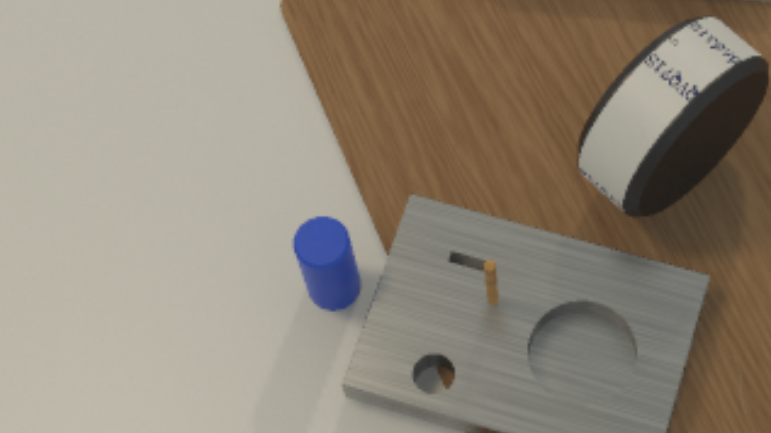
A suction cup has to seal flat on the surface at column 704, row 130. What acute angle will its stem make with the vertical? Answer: 90 degrees
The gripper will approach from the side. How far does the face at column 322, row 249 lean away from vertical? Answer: 89 degrees
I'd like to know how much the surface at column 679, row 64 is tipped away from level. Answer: 3 degrees
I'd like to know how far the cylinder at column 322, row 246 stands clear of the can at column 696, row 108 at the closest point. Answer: 9.8 cm
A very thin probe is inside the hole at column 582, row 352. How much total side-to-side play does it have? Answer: 4.4 cm
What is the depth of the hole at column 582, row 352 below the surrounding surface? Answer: 1.2 cm
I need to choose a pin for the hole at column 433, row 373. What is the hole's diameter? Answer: 1.7 cm
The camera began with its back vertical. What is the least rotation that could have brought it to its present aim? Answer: 66 degrees
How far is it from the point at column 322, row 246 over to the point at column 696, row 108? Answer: 15.9 cm
